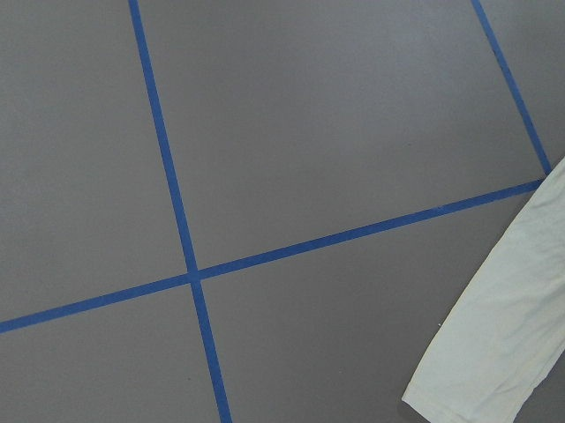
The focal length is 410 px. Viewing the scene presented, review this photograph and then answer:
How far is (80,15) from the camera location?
45.9cm

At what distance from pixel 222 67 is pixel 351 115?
152mm

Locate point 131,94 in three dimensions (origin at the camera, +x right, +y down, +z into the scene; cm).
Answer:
(-16.2, -12.8, 44.1)

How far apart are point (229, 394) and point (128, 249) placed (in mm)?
169

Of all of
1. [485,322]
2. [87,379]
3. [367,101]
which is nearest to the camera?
[87,379]

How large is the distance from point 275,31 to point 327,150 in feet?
0.507

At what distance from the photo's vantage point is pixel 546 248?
0.426m

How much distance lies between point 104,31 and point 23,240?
0.797 feet

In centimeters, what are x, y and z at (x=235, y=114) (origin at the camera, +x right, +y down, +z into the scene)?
(-5.1, -10.8, 44.4)

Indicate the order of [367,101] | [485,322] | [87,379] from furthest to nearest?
[367,101], [485,322], [87,379]

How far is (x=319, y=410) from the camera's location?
15.06 inches

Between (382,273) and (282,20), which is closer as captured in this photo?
(382,273)

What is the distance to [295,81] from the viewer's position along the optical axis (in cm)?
45.7

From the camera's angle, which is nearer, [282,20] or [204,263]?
[204,263]

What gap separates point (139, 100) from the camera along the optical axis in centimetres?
44.0

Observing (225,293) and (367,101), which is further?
(367,101)

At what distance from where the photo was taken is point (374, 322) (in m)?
0.404

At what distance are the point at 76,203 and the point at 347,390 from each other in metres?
0.323

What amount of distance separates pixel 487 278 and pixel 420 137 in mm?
163

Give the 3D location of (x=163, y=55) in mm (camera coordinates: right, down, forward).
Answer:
(-132, -176, 455)

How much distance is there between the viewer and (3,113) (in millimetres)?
428

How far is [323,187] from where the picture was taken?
0.432 metres

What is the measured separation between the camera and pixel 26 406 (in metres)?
0.368
